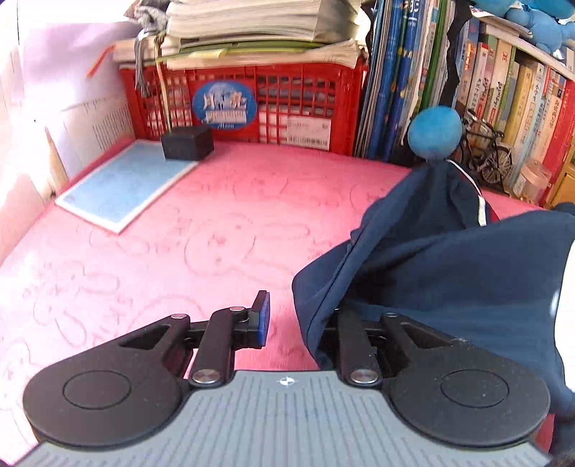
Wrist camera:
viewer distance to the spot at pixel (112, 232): 23.2 centimeters.
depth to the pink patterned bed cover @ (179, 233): 23.4 centimeters.
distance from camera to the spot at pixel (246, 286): 19.4 centimeters.
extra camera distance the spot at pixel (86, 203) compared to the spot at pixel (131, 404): 22.2 centimeters.
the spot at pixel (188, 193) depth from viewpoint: 28.1 centimeters.
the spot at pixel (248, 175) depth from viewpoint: 30.6 centimeters.
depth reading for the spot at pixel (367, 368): 6.3 centimeters.
